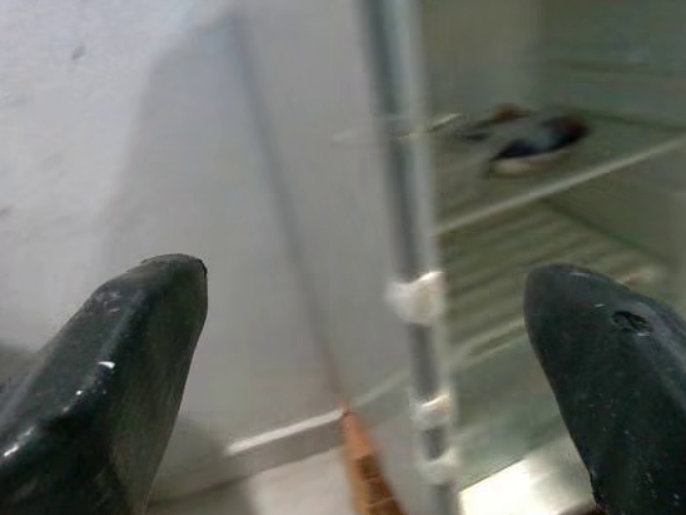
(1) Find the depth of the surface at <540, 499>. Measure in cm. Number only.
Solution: 64.4
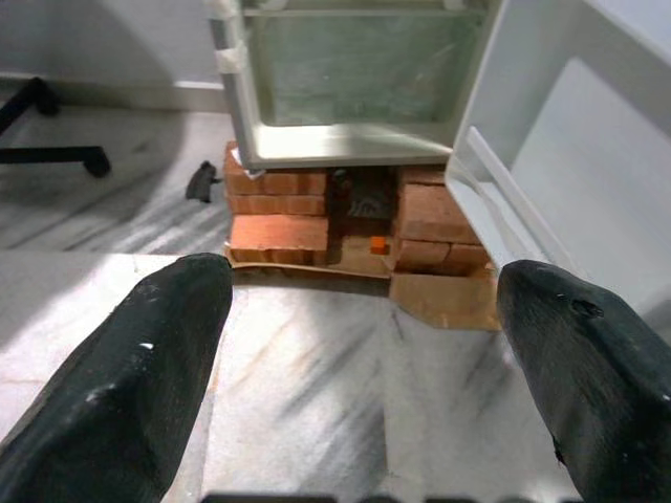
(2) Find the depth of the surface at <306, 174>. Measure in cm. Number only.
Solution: 82.0
